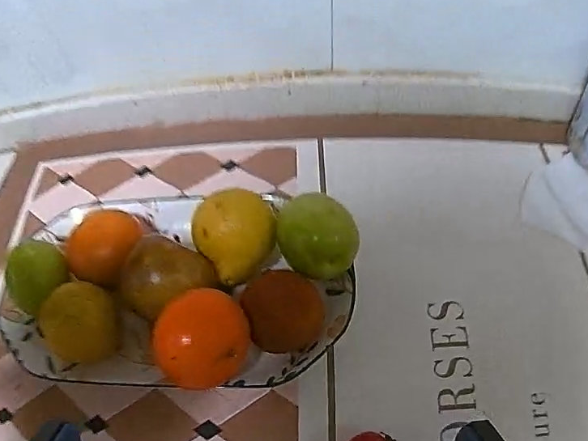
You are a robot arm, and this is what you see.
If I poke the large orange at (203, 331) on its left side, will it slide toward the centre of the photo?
Yes
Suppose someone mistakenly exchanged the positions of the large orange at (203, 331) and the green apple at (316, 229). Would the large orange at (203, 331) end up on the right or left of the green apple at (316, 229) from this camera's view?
Right
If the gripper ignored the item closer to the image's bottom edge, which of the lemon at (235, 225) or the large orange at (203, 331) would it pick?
The lemon
